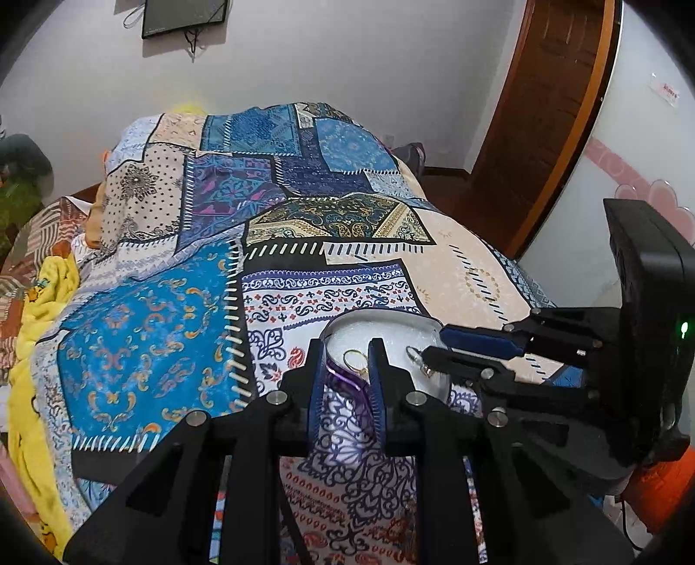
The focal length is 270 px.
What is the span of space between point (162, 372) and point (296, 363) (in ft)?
0.36

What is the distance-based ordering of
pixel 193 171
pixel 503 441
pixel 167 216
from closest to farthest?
pixel 503 441 → pixel 167 216 → pixel 193 171

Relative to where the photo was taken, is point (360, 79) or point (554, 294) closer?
point (554, 294)

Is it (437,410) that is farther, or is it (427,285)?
(427,285)

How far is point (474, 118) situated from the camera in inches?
64.77

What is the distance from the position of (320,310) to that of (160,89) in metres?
1.39

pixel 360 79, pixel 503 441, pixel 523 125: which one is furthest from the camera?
pixel 523 125

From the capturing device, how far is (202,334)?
19.6cm

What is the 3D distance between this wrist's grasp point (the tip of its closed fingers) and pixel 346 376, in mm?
41

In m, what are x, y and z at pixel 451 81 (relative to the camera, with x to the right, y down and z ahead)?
(0.703, -1.343, 1.337)

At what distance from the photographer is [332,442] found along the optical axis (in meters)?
0.16

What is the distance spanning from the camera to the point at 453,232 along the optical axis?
372mm

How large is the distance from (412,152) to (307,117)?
3.338ft

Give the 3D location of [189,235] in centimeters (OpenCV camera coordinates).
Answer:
(-25.1, -7.0, 36.6)

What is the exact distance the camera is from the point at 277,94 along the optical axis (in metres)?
1.10

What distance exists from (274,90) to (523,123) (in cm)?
163.2

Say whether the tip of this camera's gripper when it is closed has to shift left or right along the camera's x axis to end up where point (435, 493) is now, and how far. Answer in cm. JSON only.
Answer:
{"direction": "right", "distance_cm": 2.0}

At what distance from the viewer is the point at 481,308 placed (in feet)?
0.91

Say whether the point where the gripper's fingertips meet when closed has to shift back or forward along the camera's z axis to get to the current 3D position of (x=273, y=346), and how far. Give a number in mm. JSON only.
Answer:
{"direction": "forward", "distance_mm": 70}

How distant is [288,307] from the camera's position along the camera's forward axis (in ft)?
0.74

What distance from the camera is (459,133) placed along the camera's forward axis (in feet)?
5.66

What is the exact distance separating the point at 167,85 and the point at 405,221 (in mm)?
1331

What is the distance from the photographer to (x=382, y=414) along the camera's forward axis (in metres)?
0.08

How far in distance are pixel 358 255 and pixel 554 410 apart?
0.766ft

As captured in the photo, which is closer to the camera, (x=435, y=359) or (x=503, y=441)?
(x=503, y=441)

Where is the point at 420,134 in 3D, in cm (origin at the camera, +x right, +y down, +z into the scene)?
(50.8, -102.2, 163.8)

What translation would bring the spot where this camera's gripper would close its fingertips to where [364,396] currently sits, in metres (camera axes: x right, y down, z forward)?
(0.011, 0.039, 0.029)
